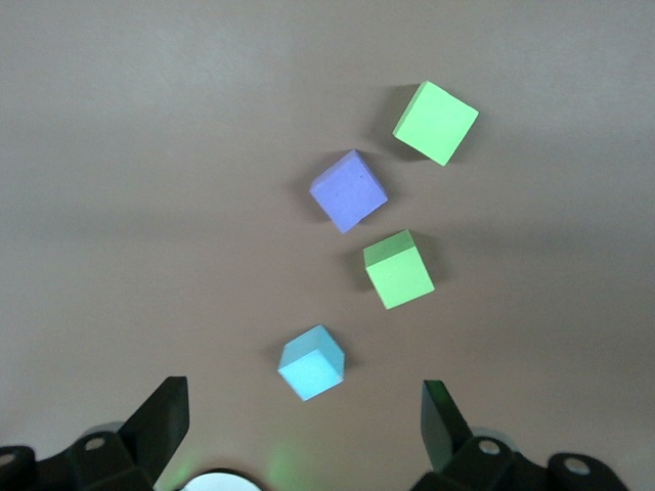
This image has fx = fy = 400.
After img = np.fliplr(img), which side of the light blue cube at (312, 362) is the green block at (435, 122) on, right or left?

left

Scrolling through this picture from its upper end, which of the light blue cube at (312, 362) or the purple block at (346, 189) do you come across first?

the purple block

